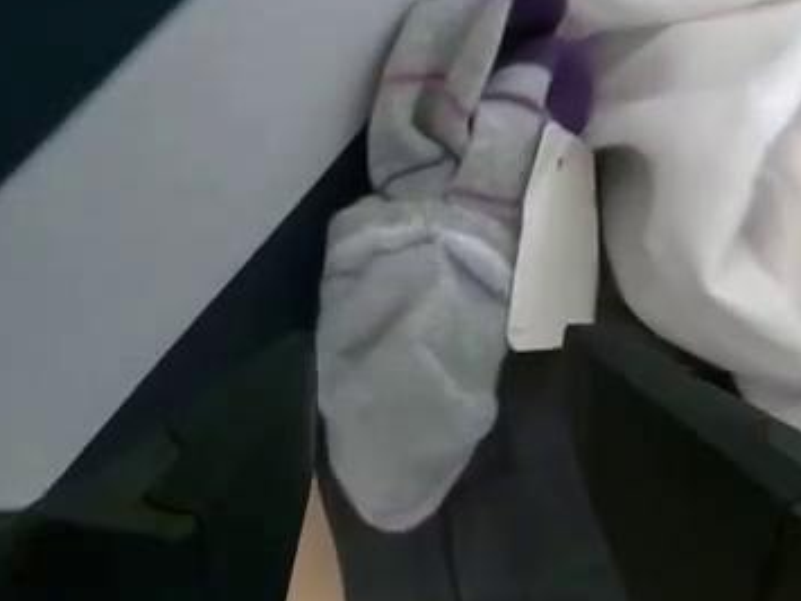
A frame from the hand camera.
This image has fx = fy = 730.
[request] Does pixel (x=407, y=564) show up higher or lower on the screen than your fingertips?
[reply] Lower
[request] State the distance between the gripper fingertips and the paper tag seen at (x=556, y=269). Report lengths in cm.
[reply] Around 6.4 cm
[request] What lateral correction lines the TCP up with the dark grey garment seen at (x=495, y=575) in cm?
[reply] Right: 1.7 cm
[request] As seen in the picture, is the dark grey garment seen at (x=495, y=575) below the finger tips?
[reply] Yes
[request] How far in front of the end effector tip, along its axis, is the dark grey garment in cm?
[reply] Around 3.6 cm
